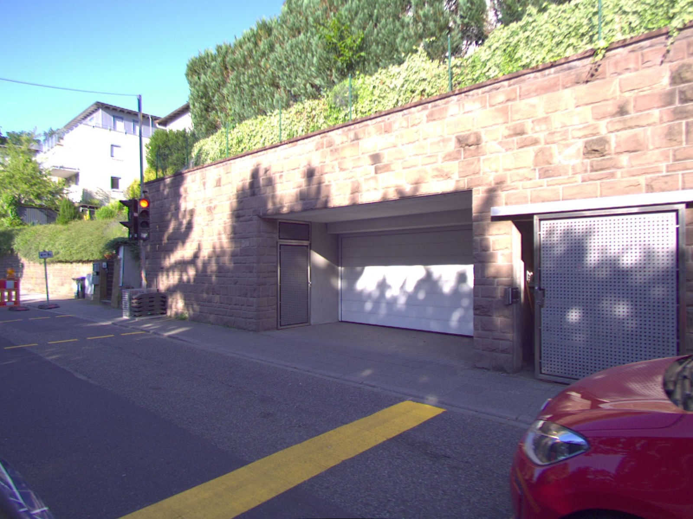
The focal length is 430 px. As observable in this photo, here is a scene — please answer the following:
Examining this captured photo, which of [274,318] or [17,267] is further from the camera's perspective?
[17,267]

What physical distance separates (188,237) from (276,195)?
367 cm

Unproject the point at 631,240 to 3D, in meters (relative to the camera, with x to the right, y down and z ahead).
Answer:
(3.11, -0.20, 4.71)

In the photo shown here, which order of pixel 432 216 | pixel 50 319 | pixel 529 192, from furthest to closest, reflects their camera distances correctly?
pixel 50 319 > pixel 432 216 > pixel 529 192

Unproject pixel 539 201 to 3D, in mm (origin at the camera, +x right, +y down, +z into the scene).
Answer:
(2372, -692, 5302)

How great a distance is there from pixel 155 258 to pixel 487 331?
9315mm

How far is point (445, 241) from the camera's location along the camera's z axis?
29.6 ft

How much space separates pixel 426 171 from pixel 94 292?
14.3 m

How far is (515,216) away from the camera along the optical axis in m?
5.62

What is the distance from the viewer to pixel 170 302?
11951 millimetres

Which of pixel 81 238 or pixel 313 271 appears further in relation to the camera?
pixel 81 238

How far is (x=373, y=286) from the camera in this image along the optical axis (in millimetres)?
10307

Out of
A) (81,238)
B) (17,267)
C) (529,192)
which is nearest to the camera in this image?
(529,192)

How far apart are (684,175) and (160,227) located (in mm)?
11731

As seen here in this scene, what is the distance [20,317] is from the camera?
40.7 feet

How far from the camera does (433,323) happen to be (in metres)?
9.19

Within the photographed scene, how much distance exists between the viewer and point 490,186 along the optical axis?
586 cm

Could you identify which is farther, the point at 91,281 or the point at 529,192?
the point at 91,281

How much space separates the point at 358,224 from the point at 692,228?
21.6 feet

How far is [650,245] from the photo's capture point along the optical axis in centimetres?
459

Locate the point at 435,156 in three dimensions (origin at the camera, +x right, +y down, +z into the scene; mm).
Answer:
(1338, -1501, 6455)

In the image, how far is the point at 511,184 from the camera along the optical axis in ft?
18.4

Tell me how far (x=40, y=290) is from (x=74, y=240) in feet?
18.9
